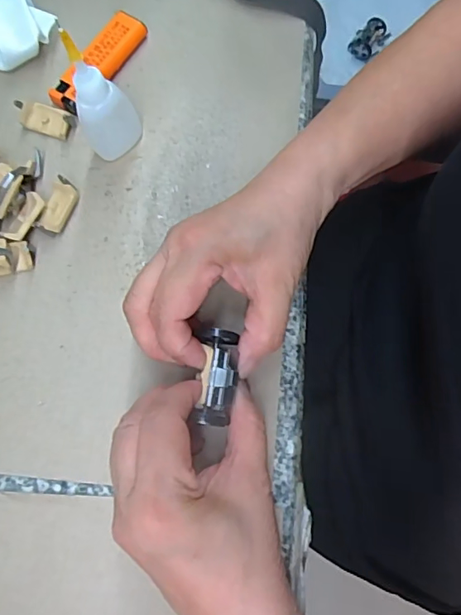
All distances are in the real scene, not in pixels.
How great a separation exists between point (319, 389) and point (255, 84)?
0.790 feet

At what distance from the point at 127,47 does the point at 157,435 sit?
0.261 m

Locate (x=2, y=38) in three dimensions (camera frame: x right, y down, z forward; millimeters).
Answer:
(-148, -176, 313)

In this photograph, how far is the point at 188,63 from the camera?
0.336 meters

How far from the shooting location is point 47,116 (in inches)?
12.54

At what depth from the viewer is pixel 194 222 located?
0.244 metres

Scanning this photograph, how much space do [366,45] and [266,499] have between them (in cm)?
59.2

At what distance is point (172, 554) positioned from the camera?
0.207 meters

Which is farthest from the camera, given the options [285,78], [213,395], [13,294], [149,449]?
[285,78]

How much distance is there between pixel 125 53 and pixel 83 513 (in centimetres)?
28.9

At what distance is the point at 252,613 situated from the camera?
213mm

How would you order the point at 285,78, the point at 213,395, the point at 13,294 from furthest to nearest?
the point at 285,78, the point at 13,294, the point at 213,395

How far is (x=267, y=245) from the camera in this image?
0.245 metres

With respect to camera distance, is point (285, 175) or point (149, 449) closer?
point (149, 449)

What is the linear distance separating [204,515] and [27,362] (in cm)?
14.2

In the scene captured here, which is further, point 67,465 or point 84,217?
point 84,217

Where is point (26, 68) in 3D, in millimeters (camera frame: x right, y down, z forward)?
(-139, -165, 332)

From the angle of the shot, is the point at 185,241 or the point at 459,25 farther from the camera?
the point at 459,25

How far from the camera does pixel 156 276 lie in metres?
0.246

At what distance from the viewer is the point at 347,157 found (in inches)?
10.52

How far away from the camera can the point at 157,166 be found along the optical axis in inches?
12.45

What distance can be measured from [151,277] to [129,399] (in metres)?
0.082

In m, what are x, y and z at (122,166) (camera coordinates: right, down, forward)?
(-0.069, -0.092, 0.317)
